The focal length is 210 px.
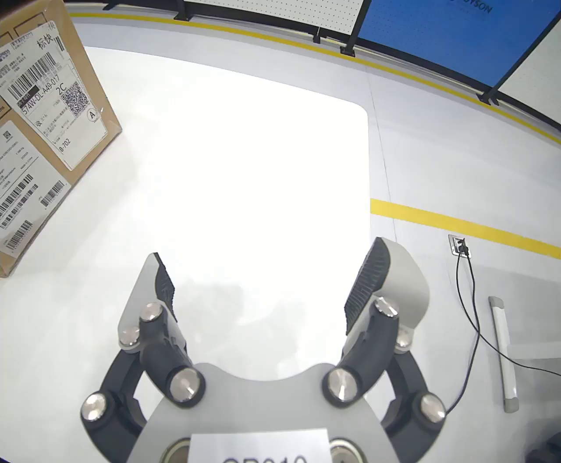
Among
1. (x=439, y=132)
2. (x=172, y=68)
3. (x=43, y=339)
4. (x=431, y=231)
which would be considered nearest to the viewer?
(x=43, y=339)

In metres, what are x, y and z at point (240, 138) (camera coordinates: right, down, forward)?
(-0.053, -0.142, 0.325)

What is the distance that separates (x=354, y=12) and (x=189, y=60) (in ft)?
4.583

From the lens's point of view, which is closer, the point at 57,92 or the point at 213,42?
the point at 57,92

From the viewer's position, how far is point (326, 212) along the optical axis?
11.36 inches

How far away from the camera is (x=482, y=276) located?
3.247 ft

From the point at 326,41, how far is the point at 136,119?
2306mm

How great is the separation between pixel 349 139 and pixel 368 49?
2.222 meters

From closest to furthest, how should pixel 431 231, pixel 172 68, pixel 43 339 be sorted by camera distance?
1. pixel 43 339
2. pixel 172 68
3. pixel 431 231

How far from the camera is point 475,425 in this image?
0.679 metres

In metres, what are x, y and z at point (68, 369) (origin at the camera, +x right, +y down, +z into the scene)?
(-0.186, 0.123, 0.180)

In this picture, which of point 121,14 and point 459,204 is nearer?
point 459,204

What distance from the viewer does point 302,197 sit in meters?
0.293

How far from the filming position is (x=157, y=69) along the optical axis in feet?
1.219

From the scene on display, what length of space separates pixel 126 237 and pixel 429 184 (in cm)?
153.1

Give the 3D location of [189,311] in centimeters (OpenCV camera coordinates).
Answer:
(-8.4, 8.1, 21.4)

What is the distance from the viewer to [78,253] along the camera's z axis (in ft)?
0.730

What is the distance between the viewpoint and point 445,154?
142.4 cm

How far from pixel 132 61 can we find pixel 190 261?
1.375ft

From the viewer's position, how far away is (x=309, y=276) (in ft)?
0.807

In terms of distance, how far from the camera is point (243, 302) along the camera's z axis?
0.734ft

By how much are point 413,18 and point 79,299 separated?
2627 mm

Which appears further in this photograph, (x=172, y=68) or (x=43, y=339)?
(x=172, y=68)
